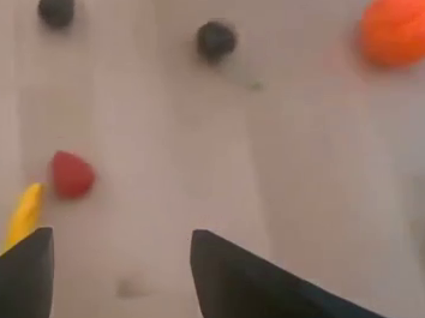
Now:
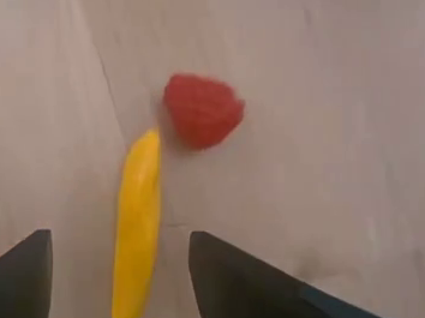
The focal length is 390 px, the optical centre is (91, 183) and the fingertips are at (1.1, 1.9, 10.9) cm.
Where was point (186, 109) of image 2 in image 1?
[58, 172]
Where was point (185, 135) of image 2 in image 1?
[57, 188]
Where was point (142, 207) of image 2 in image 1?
[21, 229]
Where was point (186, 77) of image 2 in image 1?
[65, 153]
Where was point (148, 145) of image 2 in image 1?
[31, 190]
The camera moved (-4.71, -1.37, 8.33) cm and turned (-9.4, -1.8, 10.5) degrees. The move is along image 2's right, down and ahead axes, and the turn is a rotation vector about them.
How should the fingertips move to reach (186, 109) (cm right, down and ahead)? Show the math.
In image 1: (58, 172)
Lens distortion: small
With the camera's turn undone = (58, 172) rotated by (9.4, 1.8, -10.5) degrees = (62, 113)
Parallax in x = 62 - 186 = -124 px
Pixels from centre = 62 - 91 = -29 px
Depth = (focal length * move right - pixels from centre * move ahead) / parallax = (390 * (-4.71) - (-29) * 8.33) / (-124) = (-1836.9 - (-241.57)) / (-124) = -1595.33 / (-124) = 12.9 cm
Right of the camera = (x - centre x) * depth / focal length = (186 - 91) * 12.9 / 390 = 3.1 cm
Down from the camera = (y - centre y) * depth / focal length = (109 - 183) * 12.9 / 390 = -2.4 cm
From the fingertips = (right, down, depth) - fingertips = (3.1, -2.4, 12.9) - (1.1, 1.9, 10.9) = (2.0, -4.3, 2.0) cm
Between the fingers? no
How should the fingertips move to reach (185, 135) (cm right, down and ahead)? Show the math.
In image 1: (57, 188)
Lens distortion: small
With the camera's turn undone = (57, 188) rotated by (9.4, 1.8, -10.5) degrees = (65, 129)
Parallax in x = 65 - 185 = -120 px
Pixels from centre = 65 - 91 = -26 px
Depth = (focal length * move right - pixels from centre * move ahead) / parallax = (390 * (-4.71) - (-26) * 8.33) / (-120) = (-1836.9 - (-216.58)) / (-120) = -1620.32 / (-120) = 13.5 cm
Right of the camera = (x - centre x) * depth / focal length = (185 - 91) * 13.5 / 390 = 3.3 cm
Down from the camera = (y - centre y) * depth / focal length = (135 - 183) * 13.5 / 390 = -1.7 cm
From the fingertips = (right, down, depth) - fingertips = (3.3, -1.7, 13.5) - (1.1, 1.9, 10.9) = (2.2, -3.6, 2.6) cm
Between the fingers? no
